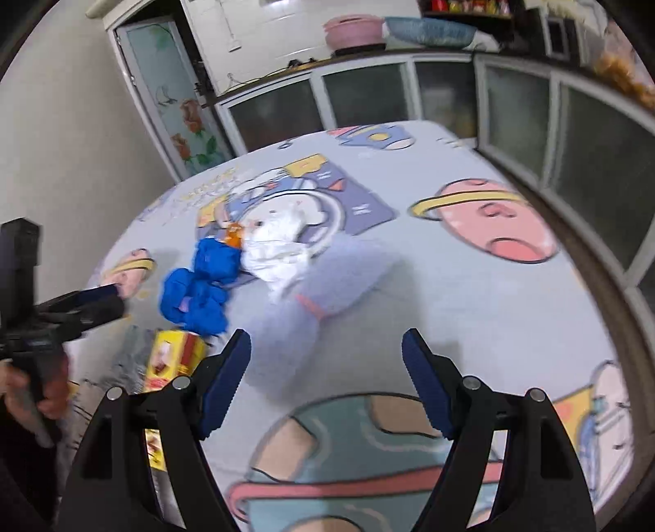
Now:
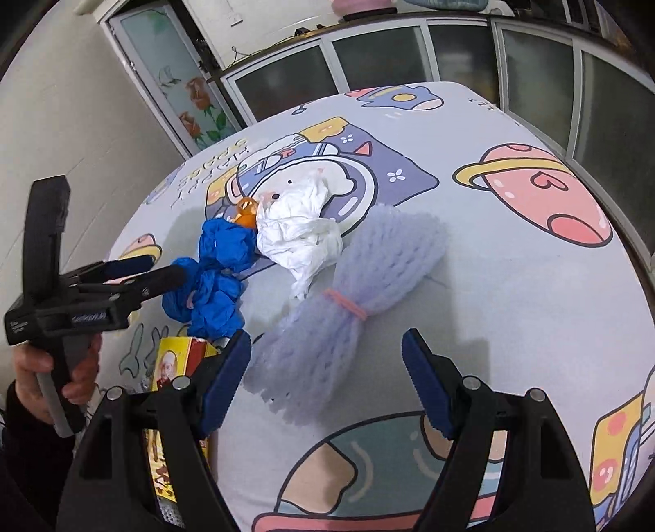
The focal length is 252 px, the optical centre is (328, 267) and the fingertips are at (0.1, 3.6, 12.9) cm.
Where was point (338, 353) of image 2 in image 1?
[301, 347]
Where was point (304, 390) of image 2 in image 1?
[273, 376]
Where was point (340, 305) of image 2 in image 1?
[306, 310]
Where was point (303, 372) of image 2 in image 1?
[274, 363]
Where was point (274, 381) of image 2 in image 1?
[251, 370]
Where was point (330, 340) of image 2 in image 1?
[296, 337]
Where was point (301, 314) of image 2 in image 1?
[275, 317]
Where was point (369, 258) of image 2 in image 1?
[331, 274]
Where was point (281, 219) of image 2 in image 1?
[263, 242]
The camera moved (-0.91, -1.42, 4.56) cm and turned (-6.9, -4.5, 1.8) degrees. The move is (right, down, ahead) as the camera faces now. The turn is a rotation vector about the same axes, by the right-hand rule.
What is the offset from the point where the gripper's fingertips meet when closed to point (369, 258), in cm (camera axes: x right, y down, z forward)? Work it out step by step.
Match in image 1: (331, 274)
Lens distortion: too large to triangulate
Depth by eye ≈ 15.6 cm
Right of the camera = (x - centre x) · depth / focal length = (369 - 328) · 15.6 / 252 = 2.5 cm
Down from the camera = (y - centre y) · depth / focal length = (258 - 267) · 15.6 / 252 = -0.6 cm
From the fingertips = (right, down, depth) - fingertips = (2.5, -0.6, 15.6) - (0.1, 3.6, 12.9) = (2.4, -4.2, 2.7) cm
If I closed now, would that point be between the fingertips? no
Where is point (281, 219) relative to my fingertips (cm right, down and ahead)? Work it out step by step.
Match in image 1: (263, 242)
Lens distortion: small
Corrected for the turn = (263, 242) rotated by (6.9, 4.5, -1.8) degrees = (282, 213)
Parallax in y = 213 - 219 = -6 px, too small to triangulate
Depth by eye ≈ 18.7 cm
Right of the camera = (x - centre x) · depth / focal length = (281 - 328) · 18.7 / 252 = -3.5 cm
Down from the camera = (y - centre y) · depth / focal length = (219 - 267) · 18.7 / 252 = -3.6 cm
From the fingertips = (right, down, depth) - fingertips = (-3.5, -3.6, 18.7) - (0.1, 3.6, 12.9) = (-3.6, -7.2, 5.8) cm
If I closed now, would that point be between the fingertips? no
